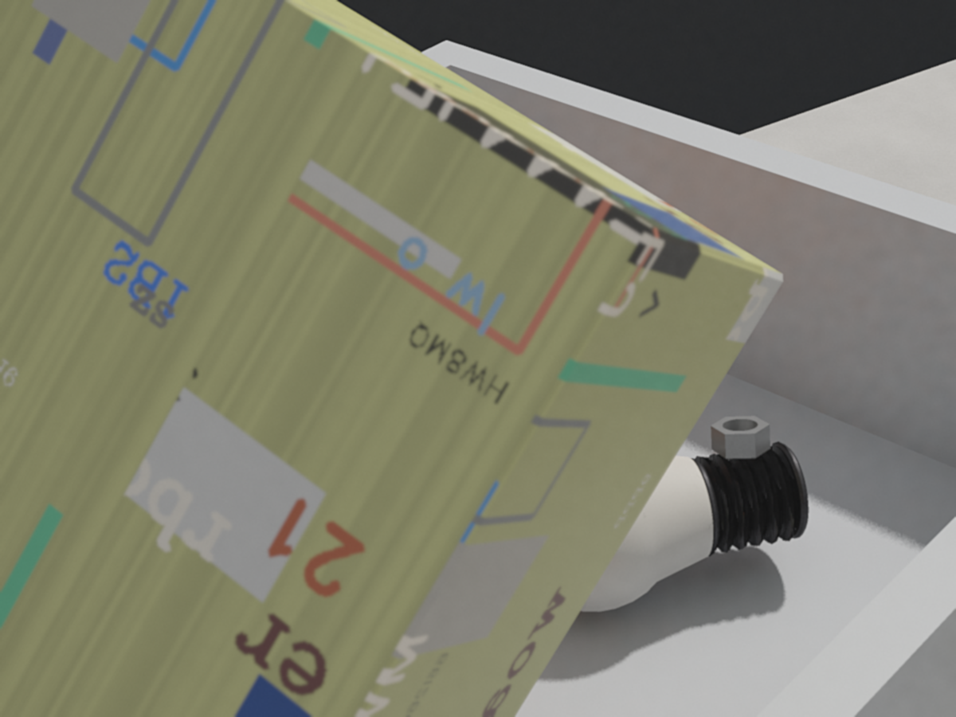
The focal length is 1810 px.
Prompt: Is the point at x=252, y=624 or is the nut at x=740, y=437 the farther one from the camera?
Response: The nut at x=740, y=437, I'd say.

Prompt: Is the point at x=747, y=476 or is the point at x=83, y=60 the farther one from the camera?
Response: The point at x=747, y=476, I'd say.

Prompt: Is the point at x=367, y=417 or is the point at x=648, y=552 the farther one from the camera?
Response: The point at x=648, y=552, I'd say.

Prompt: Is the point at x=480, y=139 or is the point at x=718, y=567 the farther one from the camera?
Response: The point at x=718, y=567, I'd say.

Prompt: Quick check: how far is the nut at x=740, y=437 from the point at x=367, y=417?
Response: 10.1 in or so.

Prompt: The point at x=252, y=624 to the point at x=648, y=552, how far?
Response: They're about 9.3 in apart.

